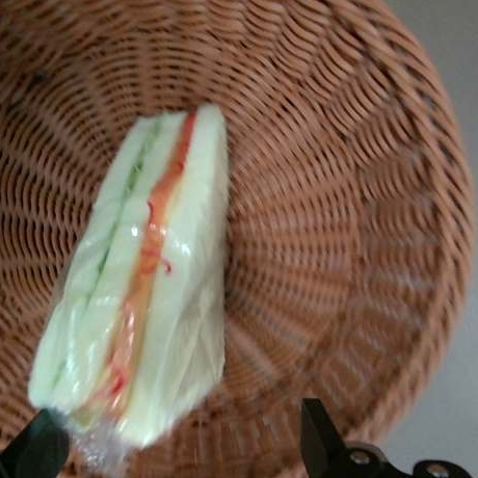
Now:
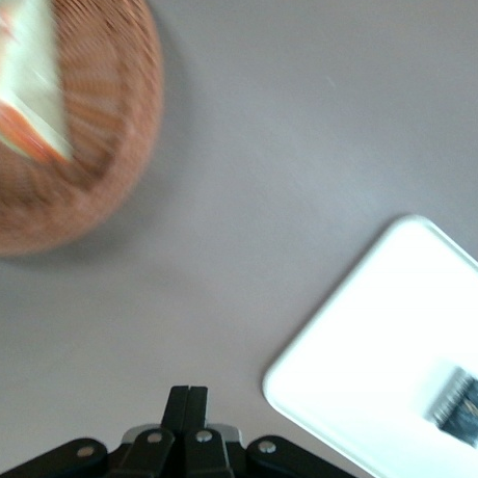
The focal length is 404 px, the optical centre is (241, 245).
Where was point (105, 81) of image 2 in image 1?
[326, 269]
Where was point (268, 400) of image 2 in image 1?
out of view
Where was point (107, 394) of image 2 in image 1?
out of view
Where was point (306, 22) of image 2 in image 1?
out of view
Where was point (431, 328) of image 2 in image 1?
out of view
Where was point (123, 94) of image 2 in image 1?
[348, 297]
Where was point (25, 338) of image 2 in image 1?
out of view
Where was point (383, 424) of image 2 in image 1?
out of view
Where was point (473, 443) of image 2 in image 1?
out of view
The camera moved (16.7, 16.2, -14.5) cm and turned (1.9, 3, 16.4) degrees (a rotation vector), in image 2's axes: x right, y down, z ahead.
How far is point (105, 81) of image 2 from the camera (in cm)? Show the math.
Match in image 1: (326, 269)
Lens distortion: small
Corrected for the turn = (326, 269) rotated by (-1.9, -3, -16.4) degrees = (310, 260)
Shift in x = 310 - 105 = 205 px
Pixels from centre = 310 - 241 = 69 px
Depth = (focal length × move right - pixels from centre × move ahead) / shift = (404 × 16.7 - 69 × (-14.5)) / 205 = (6746.8 - (-1000.5)) / 205 = 7747.3 / 205 = 37.8 cm
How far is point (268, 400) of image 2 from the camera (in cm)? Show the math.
Match in image 1: out of view, so can't triangulate
Depth by eye ≈ 44.2 cm
